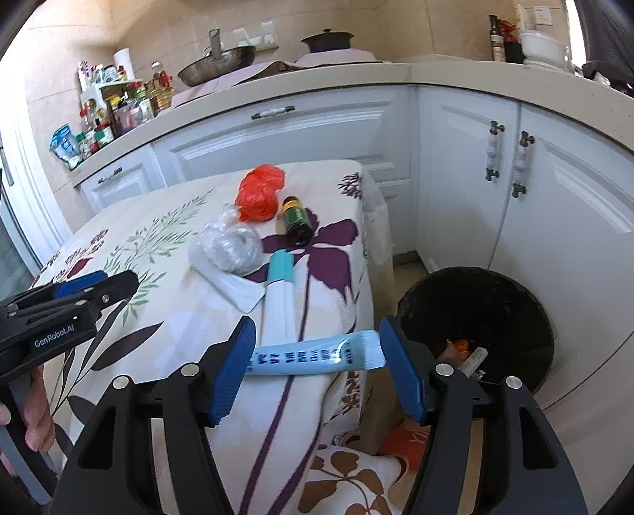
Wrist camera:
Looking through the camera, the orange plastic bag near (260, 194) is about 241 mm away.
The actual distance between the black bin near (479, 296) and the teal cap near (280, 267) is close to 396 mm.
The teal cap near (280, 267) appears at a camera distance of 181 mm.
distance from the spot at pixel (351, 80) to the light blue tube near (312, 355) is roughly 662 mm
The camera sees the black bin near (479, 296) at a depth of 392 mm.
